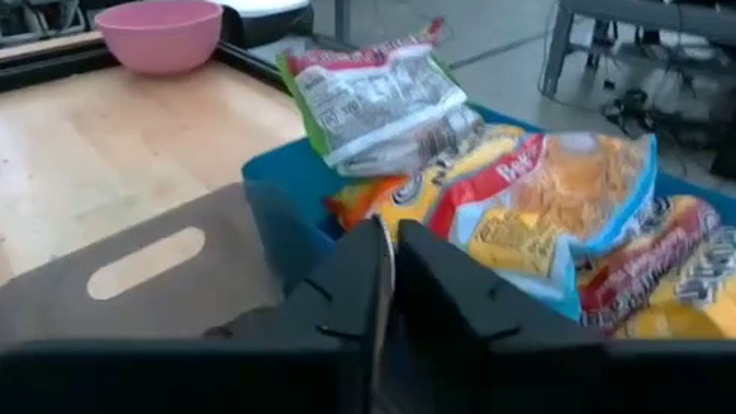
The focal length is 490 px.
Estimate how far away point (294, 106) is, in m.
0.533
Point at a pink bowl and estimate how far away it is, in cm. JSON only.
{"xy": [160, 32], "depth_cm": 54.6}
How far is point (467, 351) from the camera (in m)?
0.063
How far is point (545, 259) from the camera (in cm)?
19.6
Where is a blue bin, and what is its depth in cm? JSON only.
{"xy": [291, 166], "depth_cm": 32.2}
